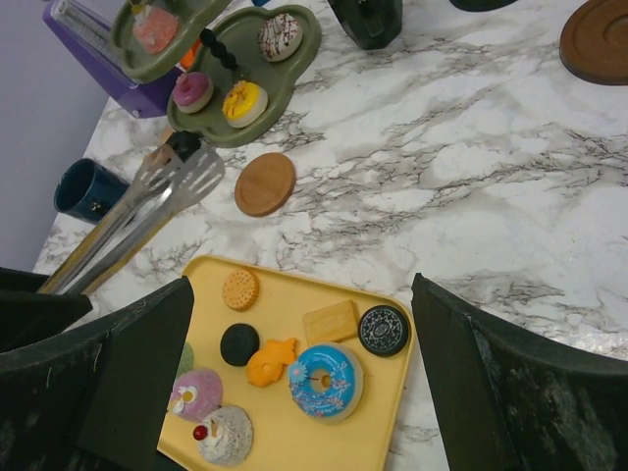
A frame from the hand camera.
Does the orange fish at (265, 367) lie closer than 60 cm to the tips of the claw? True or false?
true
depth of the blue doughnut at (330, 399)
33.0 cm
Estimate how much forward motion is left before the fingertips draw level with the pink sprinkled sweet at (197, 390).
5.5 cm
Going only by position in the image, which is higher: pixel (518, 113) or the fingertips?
pixel (518, 113)
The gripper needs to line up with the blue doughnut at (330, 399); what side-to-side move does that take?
right: 1.8 cm
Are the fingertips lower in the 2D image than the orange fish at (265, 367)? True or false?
false
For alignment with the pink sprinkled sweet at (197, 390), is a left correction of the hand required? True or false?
true
